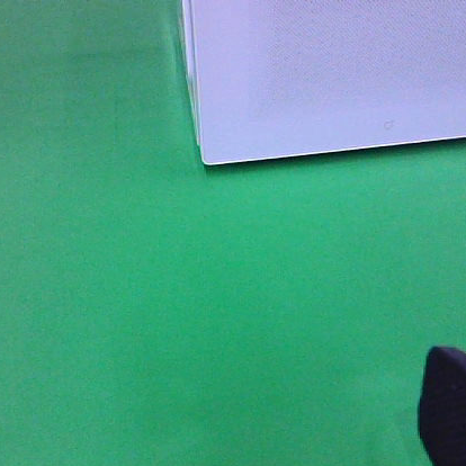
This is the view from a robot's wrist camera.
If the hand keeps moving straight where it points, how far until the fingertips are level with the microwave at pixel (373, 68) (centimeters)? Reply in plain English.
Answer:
The forward distance from the fingertips along the approach axis to the microwave at pixel (373, 68) is 41.4 centimeters.
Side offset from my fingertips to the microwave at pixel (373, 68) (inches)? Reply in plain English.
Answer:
The horizontal offset in the image from the tool tip to the microwave at pixel (373, 68) is 6.2 inches right.
